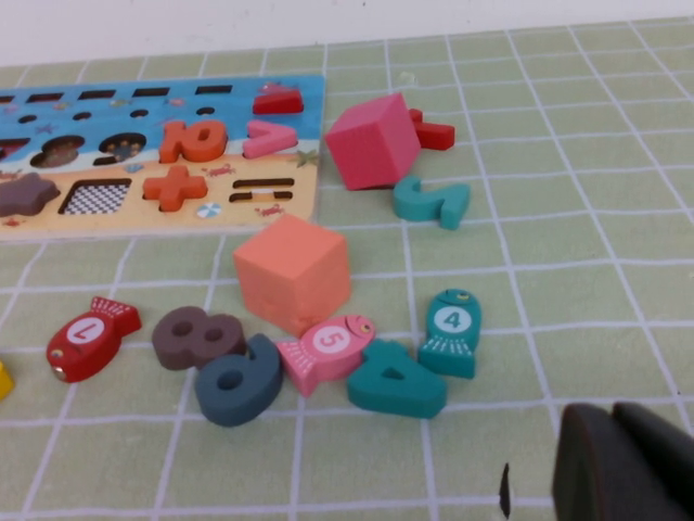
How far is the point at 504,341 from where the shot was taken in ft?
0.922

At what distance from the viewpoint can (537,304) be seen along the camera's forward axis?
29.6 centimetres

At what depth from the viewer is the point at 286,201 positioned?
362 mm

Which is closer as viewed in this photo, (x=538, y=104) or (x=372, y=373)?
(x=372, y=373)

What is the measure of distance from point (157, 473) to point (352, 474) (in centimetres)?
7.1

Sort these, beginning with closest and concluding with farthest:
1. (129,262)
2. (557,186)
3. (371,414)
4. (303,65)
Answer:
(371,414) → (129,262) → (557,186) → (303,65)

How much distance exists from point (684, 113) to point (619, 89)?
46mm

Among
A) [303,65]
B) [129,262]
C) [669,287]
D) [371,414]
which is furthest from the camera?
[303,65]

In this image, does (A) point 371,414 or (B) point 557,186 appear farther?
(B) point 557,186

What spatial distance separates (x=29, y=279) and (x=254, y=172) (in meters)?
0.134

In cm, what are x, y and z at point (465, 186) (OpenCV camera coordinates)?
(6.8, -4.4, 34.9)

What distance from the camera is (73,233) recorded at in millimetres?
351

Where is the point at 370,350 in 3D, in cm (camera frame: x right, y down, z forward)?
(1.3, 3.3, 26.7)

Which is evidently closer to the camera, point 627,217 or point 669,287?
point 669,287

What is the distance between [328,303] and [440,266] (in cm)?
6.4

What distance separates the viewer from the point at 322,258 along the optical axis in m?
0.276

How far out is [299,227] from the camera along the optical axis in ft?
0.956

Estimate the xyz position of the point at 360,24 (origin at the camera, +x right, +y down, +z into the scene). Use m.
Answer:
(0.018, -0.196, 0.528)

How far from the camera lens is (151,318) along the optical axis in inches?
11.93

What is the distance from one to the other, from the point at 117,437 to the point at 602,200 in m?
0.266

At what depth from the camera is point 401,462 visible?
0.782 feet

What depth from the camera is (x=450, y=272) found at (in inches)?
12.43

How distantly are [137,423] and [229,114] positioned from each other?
244 millimetres
